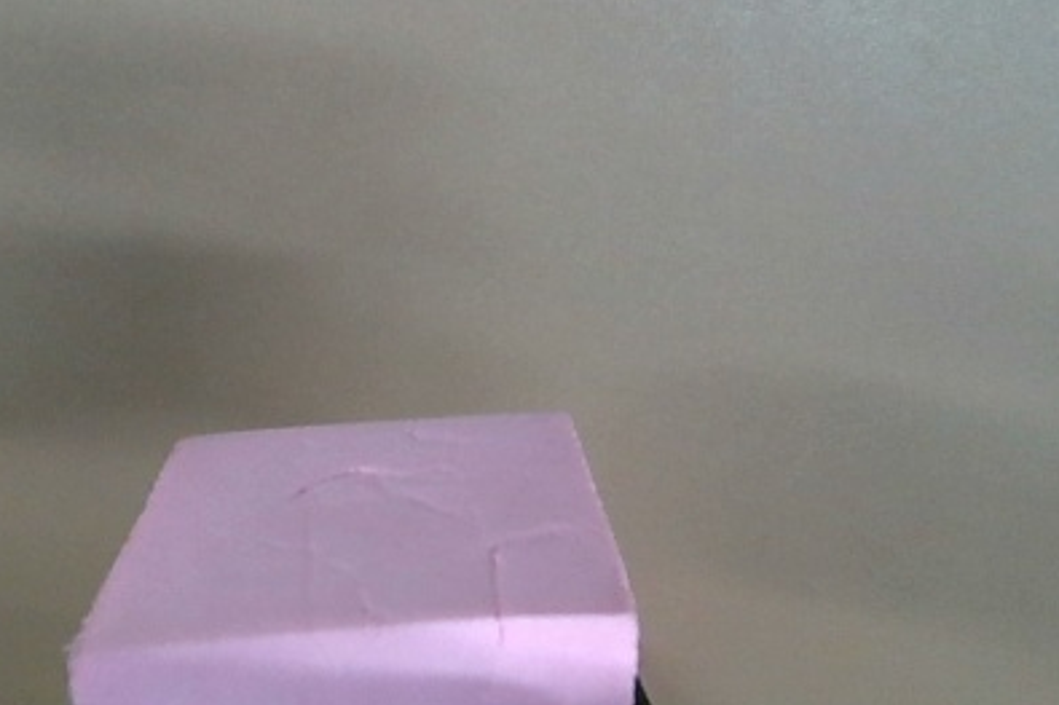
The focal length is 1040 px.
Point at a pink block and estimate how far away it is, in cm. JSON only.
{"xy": [355, 655], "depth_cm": 11.4}
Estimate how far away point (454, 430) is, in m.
0.164
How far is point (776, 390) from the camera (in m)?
0.351
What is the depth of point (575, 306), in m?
0.344
